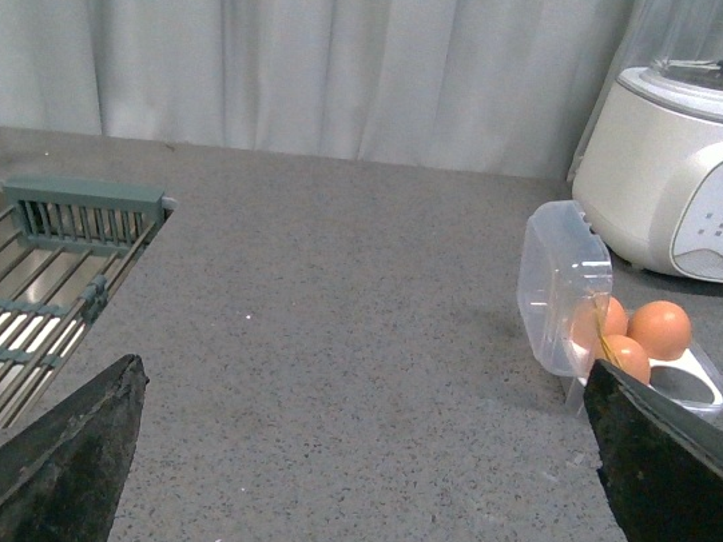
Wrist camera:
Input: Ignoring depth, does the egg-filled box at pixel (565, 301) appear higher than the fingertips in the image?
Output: Yes.
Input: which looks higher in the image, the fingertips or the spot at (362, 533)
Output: In the image, the fingertips appear higher than the spot at (362, 533).
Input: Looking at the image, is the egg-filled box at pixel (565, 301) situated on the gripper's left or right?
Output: That's right.
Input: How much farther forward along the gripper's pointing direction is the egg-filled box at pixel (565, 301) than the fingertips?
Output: Approximately 192 mm.
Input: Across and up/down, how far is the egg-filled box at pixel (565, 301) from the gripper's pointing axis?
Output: You'd move 145 mm right and 103 mm down.
